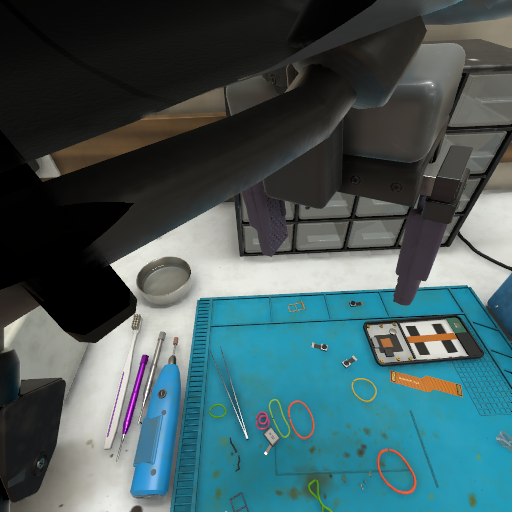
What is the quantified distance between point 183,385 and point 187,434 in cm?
6.0

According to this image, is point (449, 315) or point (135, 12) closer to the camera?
point (135, 12)

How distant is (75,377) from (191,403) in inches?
6.65

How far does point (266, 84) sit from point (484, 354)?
0.464 m

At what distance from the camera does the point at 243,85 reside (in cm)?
13.6

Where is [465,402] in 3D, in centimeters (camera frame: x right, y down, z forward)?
(25.7, 18.0, 36.2)

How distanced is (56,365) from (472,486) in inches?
18.96

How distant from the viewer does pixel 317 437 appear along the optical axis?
340mm

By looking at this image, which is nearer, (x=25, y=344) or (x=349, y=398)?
(x=25, y=344)

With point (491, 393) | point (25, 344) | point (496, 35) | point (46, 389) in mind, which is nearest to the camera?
point (46, 389)

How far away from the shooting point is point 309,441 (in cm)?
33.7

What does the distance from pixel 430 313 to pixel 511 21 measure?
1.587 feet

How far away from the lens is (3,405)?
0.685ft

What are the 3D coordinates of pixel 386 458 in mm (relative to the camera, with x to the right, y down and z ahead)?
(143, 222, 324)

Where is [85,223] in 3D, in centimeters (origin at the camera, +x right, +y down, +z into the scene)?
(-1.3, -0.2, 2.2)

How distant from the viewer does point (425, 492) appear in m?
0.302

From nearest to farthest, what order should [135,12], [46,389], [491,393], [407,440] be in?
[135,12], [46,389], [407,440], [491,393]

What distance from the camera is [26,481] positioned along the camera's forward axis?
0.223 m

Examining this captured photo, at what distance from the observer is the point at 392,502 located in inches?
11.70

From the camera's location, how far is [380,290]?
48.5cm

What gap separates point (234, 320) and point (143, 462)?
20.6 cm

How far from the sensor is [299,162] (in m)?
0.119

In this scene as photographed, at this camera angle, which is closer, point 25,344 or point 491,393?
point 25,344
